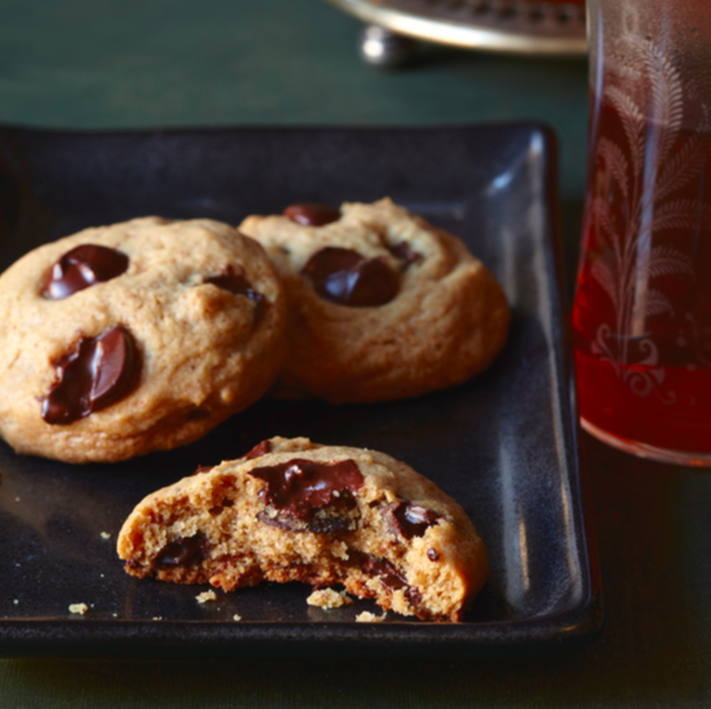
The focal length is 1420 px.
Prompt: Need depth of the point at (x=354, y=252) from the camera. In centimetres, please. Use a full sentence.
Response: The estimated depth of the point at (x=354, y=252) from the camera is 32.3 centimetres.

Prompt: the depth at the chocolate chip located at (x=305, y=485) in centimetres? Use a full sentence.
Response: From where the picture was taken, the chocolate chip located at (x=305, y=485) is about 25.9 centimetres away.

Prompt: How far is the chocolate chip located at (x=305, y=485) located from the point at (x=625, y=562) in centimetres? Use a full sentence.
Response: The real-world distance between the chocolate chip located at (x=305, y=485) and the point at (x=625, y=562) is approximately 7.0 centimetres.

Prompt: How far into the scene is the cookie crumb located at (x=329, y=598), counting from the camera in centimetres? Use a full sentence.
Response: The cookie crumb located at (x=329, y=598) lies at roughly 26.1 centimetres from the camera.

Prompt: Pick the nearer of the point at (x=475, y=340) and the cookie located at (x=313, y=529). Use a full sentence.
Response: From the camera's viewpoint, the closer of the point at (x=475, y=340) and the cookie located at (x=313, y=529) is the cookie located at (x=313, y=529).

